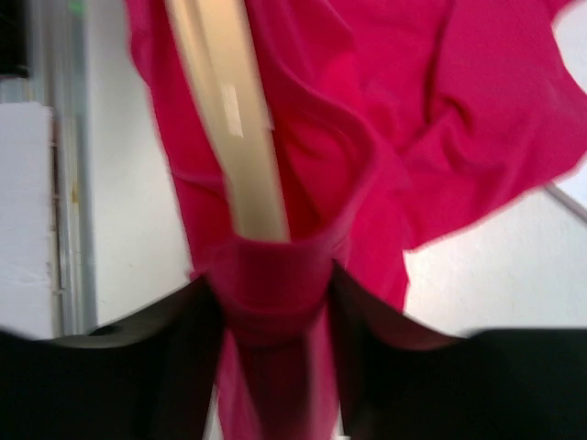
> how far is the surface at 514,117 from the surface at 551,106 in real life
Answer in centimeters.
about 3.0 cm
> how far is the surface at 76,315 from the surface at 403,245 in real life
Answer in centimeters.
about 31.7 cm
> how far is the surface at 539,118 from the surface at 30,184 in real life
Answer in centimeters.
about 44.8 cm
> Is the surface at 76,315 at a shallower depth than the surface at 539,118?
no
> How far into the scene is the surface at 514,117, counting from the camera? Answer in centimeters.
about 27.0 cm
